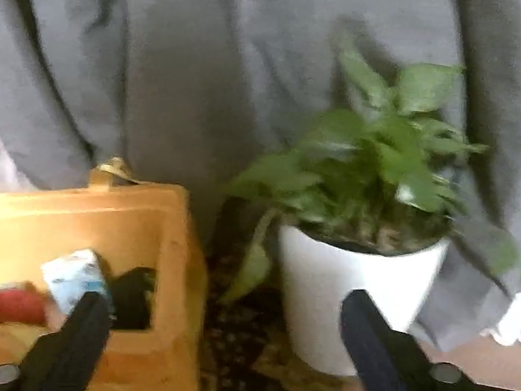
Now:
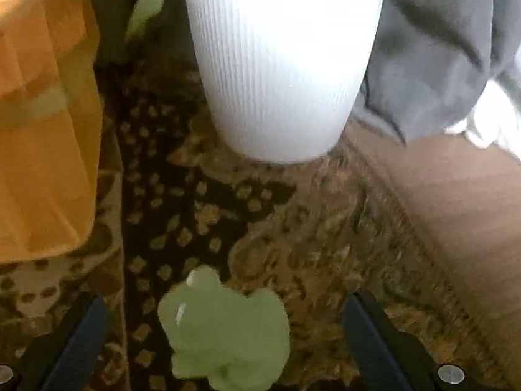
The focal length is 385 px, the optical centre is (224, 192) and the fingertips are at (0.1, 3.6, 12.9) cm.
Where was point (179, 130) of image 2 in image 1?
[259, 336]
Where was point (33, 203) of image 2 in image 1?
out of view
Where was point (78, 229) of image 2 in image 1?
out of view
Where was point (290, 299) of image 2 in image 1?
out of view
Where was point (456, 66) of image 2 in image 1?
[489, 297]
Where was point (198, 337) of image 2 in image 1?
out of view
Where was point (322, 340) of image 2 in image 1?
out of view
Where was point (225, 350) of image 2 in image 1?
out of view
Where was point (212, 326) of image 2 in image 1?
out of view
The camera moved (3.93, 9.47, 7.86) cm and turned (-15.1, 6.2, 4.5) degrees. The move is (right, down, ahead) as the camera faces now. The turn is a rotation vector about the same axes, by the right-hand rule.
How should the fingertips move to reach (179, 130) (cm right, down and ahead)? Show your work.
Match in image 1: (259, 336)
Lens distortion: too large to triangulate
Depth ≈ 31.1 cm
Right of the camera = (x − centre x) × depth ÷ focal length = (179 − 224) × 31.1 ÷ 385 = -3.6 cm
Down from the camera = (y − centre y) × depth ÷ focal length = (130 − 192) × 31.1 ÷ 385 = -5.0 cm
From the fingertips = (right, down, depth) − fingertips = (-3.6, -5.0, 31.1) − (0.1, 3.6, 12.9) = (-3.7, -8.6, 18.2) cm
Would closing now pinch that exact spot? no
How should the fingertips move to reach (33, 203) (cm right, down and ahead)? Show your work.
Match in image 1: out of view, so can't triangulate
Depth ≈ 19.1 cm
Right of the camera ≈ -10.4 cm
Down from the camera ≈ 0.6 cm
From the fingertips = (right, down, depth) − fingertips = (-10.4, 0.6, 19.1) − (0.1, 3.6, 12.9) = (-10.5, -3.0, 6.2) cm
Would closing now pinch that exact spot? no
